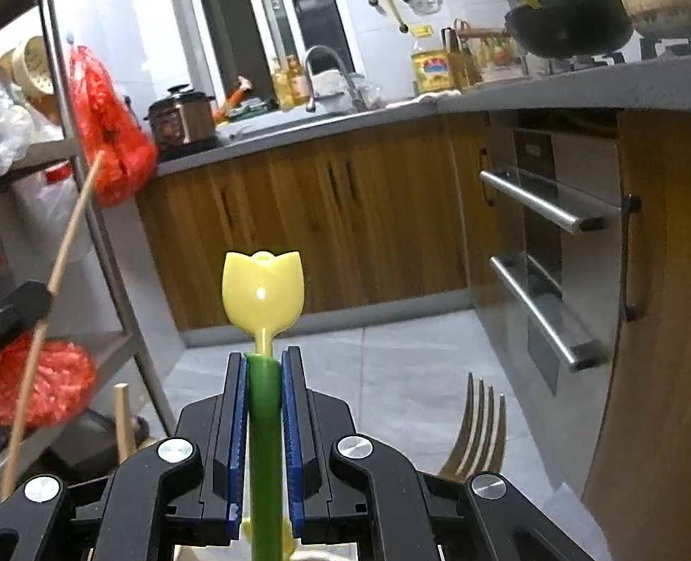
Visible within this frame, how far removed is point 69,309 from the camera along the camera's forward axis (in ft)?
3.485

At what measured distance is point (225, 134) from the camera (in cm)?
183.7

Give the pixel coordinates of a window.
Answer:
(259,5)

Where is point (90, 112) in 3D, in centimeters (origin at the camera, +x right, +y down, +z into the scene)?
(-81.1, -55.0, 115.7)

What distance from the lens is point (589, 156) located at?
0.495 meters

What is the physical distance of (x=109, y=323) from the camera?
1.244 metres

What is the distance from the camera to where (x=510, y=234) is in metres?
0.971

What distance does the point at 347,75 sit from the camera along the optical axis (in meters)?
1.757

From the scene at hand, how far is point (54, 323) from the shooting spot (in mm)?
991

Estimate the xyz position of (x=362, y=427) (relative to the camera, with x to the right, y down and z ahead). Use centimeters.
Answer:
(5.5, 40.2, 114.9)

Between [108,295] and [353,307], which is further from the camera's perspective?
[353,307]

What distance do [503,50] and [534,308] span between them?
1.191 m

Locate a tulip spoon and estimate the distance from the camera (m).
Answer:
(263, 291), 0.132 m

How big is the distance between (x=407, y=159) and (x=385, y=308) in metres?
0.560

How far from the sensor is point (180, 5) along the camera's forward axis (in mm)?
1707

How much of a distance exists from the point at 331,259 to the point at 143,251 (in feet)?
2.402

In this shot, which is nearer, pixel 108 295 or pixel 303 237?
pixel 108 295

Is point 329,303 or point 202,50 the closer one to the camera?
point 329,303

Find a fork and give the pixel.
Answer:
[478, 432]

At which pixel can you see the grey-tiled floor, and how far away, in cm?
(393, 386), 130.8 cm

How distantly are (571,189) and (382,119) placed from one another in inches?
36.96
